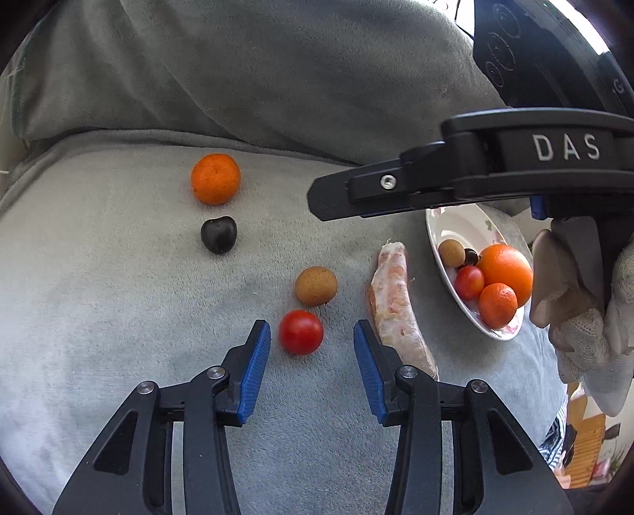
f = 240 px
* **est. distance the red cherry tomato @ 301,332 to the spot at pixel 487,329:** 166 mm
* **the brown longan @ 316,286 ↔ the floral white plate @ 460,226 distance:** 219 mm
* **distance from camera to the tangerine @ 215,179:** 149 mm
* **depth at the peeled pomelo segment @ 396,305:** 153 mm
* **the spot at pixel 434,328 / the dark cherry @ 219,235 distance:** 180 mm
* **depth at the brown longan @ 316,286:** 142 mm
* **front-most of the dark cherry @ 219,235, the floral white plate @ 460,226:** the dark cherry
